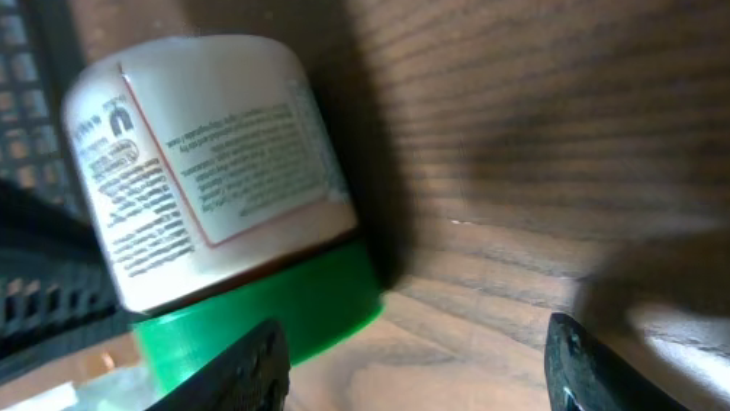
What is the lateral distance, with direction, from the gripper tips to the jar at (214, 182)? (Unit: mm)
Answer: Left: 44 millimeters
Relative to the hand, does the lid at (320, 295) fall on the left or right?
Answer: Left
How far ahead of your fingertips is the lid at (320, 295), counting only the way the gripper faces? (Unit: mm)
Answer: 21 millimeters
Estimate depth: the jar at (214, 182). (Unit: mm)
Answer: 107 millimeters
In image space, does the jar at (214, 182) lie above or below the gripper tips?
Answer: Above
